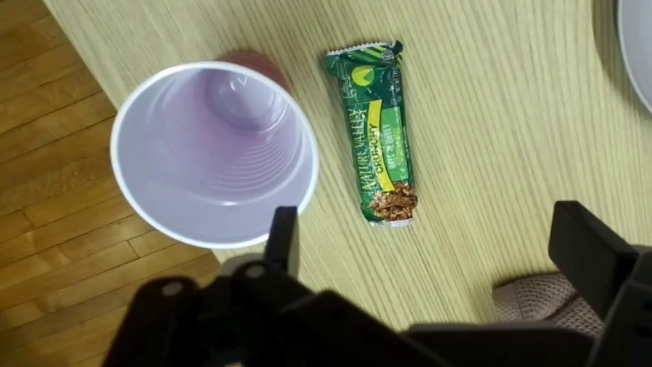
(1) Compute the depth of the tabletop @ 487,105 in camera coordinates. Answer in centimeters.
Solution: Close to 33.2 cm.
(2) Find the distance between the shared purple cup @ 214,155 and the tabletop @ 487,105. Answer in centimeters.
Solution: I'd say 19.3 cm.
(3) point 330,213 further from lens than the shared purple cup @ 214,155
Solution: yes
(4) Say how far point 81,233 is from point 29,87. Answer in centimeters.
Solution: Approximately 37.0 cm.
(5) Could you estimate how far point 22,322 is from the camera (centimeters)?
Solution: Looks like 129.7 cm.
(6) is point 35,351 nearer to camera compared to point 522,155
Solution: no
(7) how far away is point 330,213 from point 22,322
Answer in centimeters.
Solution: ~129.2 cm
